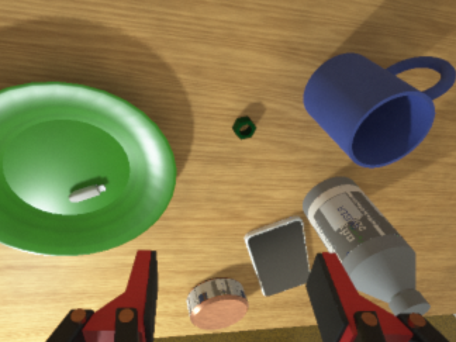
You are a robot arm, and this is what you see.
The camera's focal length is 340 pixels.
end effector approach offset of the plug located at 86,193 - 16.6 centimetres.
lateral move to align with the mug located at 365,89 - 11.6 centimetres right.
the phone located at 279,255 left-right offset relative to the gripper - 10.4 centimetres right.
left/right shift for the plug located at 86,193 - 11.9 centimetres left.
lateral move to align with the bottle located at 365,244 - 15.3 centimetres right.
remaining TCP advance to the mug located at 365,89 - 15.9 centimetres.
